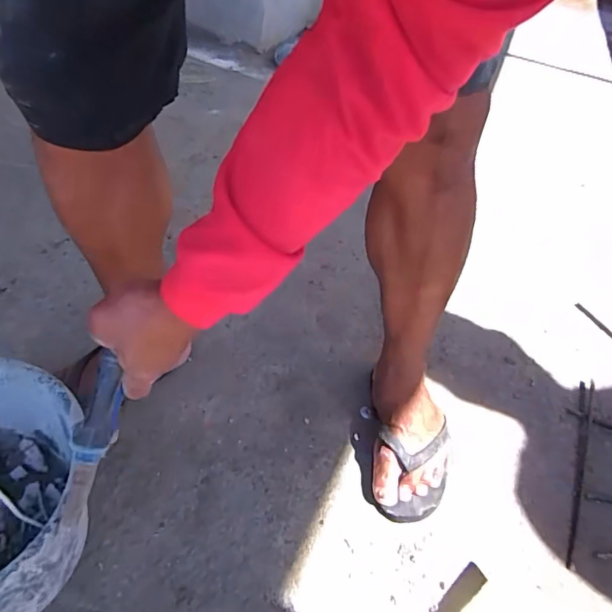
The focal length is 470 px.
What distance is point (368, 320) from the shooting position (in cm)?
82.7

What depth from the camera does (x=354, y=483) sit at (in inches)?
23.68

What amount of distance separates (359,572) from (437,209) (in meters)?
0.40

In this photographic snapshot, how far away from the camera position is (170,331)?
0.35 meters

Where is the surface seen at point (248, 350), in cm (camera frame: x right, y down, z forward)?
(-9.1, 7.3, 74.7)

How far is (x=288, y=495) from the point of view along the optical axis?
57.9cm

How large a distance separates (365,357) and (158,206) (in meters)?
0.41

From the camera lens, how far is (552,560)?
54.9 centimetres

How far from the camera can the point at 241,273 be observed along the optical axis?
32.0 cm

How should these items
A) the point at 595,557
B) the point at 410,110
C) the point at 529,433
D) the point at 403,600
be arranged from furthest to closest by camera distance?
1. the point at 529,433
2. the point at 595,557
3. the point at 403,600
4. the point at 410,110

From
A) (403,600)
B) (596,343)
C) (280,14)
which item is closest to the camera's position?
(403,600)

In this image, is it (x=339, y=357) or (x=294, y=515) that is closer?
(x=294, y=515)

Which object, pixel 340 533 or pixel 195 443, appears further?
pixel 195 443

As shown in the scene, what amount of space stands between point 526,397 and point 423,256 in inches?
15.70

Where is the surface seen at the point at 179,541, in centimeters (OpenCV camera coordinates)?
(-14.5, 27.0, 52.8)

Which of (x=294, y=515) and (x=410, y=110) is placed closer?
(x=410, y=110)

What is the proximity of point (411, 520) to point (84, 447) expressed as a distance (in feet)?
1.29

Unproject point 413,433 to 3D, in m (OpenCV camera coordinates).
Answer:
(0.141, 0.169, 0.614)

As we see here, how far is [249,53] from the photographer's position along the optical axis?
1.76 metres

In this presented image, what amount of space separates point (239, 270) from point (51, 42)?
0.23 meters

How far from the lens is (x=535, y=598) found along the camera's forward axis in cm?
51.4

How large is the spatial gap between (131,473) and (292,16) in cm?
180.0

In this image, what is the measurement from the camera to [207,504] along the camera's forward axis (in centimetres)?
56.3
